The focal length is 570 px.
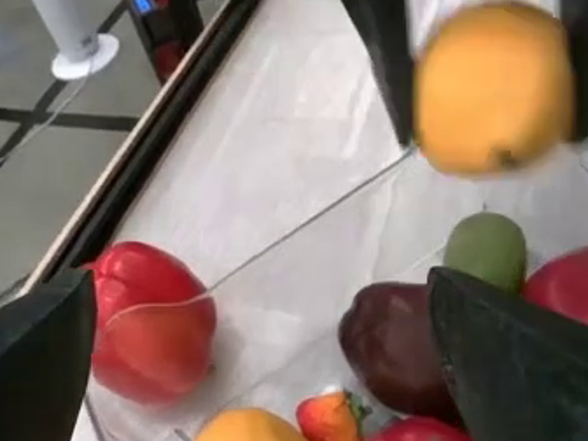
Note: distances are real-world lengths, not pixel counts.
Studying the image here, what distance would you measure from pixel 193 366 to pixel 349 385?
8.9cm

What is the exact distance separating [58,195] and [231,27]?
136.2cm

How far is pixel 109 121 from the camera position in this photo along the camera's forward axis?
6.347 ft

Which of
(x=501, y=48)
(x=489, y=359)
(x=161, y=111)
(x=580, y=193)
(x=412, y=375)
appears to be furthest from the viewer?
(x=161, y=111)

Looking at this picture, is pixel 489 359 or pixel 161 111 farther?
pixel 161 111

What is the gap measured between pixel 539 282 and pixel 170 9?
0.500 m

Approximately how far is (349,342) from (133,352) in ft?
0.349

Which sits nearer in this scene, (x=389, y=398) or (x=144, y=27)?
(x=389, y=398)

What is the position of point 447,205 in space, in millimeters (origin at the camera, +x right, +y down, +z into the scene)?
(99, -10, 395)

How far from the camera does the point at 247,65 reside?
0.537 metres

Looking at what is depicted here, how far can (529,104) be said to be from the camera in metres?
0.176

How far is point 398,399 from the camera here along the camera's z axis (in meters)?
0.268

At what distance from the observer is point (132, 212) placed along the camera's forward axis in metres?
0.437

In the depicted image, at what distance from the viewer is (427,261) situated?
369 millimetres

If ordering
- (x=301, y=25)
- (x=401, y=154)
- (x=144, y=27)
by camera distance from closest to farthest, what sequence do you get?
(x=401, y=154) → (x=301, y=25) → (x=144, y=27)

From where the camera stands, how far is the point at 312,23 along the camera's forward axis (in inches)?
22.10

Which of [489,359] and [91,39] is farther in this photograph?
[91,39]

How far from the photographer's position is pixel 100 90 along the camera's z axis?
2.078m

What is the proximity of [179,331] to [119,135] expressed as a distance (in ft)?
5.623

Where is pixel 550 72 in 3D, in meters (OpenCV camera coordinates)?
(0.074, -0.044, 0.178)

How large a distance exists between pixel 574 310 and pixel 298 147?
24.1cm

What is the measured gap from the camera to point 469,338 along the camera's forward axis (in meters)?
0.096

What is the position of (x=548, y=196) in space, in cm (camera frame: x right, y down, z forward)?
(15.9, -1.6, 38.7)
